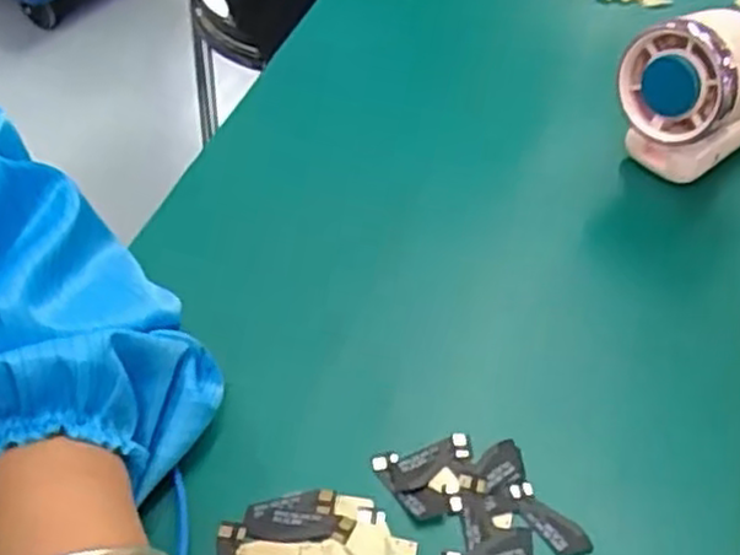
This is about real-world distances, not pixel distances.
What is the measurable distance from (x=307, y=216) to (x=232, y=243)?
0.076 metres

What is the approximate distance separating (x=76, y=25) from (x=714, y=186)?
1868 millimetres

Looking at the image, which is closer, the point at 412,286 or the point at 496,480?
the point at 496,480

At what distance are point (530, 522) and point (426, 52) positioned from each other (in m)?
0.396

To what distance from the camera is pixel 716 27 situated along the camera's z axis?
1.339 feet

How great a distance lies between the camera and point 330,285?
2.191 ft

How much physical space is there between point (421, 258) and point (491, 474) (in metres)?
0.316

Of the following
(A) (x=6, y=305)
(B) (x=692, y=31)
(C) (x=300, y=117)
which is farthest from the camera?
(C) (x=300, y=117)

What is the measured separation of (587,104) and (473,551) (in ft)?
1.131

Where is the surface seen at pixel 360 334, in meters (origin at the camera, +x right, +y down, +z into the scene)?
(-0.008, 0.044, 0.664)

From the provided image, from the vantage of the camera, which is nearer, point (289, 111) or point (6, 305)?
point (6, 305)

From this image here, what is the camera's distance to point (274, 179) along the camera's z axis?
2.092 feet

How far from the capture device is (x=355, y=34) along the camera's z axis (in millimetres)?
631

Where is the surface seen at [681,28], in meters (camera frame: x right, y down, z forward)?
(0.147, -0.117, 0.406)

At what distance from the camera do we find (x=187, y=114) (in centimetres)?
191.8

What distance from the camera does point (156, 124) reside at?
1.946 metres

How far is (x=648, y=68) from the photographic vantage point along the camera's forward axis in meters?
0.421

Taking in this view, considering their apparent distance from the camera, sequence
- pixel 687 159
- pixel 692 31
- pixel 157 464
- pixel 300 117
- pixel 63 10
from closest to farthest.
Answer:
pixel 157 464 → pixel 692 31 → pixel 687 159 → pixel 300 117 → pixel 63 10

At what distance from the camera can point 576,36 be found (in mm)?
576

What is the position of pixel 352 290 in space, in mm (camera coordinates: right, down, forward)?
(-13, 10, 657)

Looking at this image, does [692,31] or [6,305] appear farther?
[692,31]

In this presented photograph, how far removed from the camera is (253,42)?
3.294 feet

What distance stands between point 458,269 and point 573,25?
18.6 centimetres
